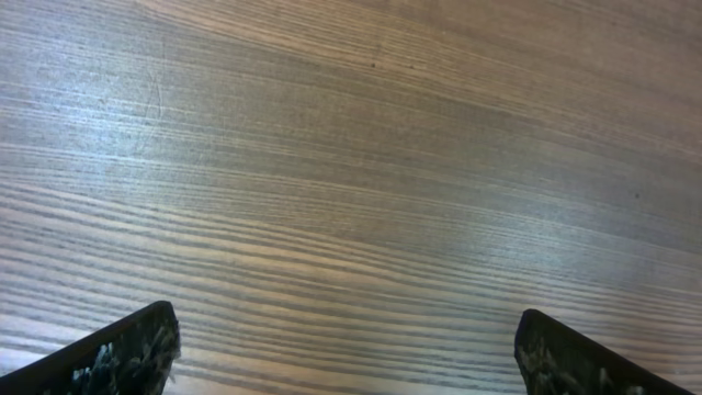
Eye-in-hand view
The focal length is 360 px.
* **the surface at (590, 201) distance to camera:** 12 inches
* **the surface at (14, 205) distance from lens:** 8 inches
* **camera range gap the surface at (117, 273) over the surface at (602, 372):** 6 inches
* **the surface at (179, 72) camera range:** 9 inches
* **the surface at (316, 149) z distance from camera:** 10 inches
* **the surface at (434, 338) depth estimate:** 11 inches
* **direct distance the surface at (434, 338)–the surface at (316, 149):** 7 inches
